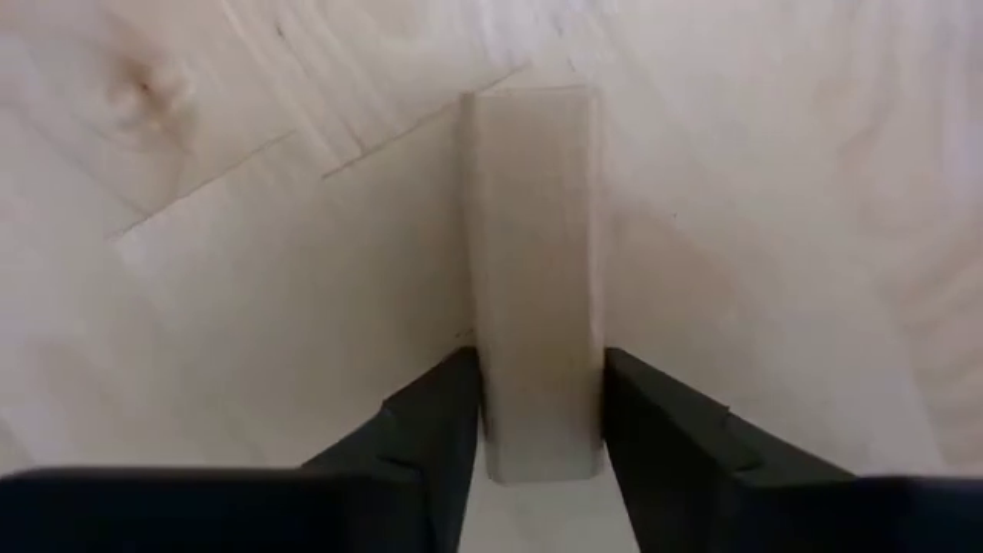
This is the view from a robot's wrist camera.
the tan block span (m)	0.079
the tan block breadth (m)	0.023
